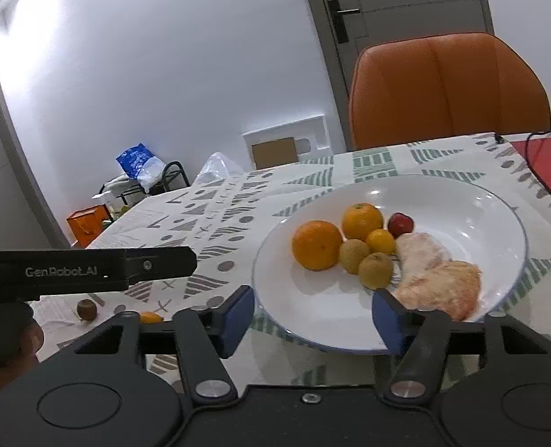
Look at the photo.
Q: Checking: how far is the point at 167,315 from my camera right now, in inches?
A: 11.9 in
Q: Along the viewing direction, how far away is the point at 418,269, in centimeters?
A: 21.9 cm
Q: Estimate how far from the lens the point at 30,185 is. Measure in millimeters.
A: 2150 mm
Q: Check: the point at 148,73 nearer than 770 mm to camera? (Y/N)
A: N
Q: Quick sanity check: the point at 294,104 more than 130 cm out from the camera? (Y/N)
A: Y
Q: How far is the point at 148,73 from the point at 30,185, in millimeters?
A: 1426 mm
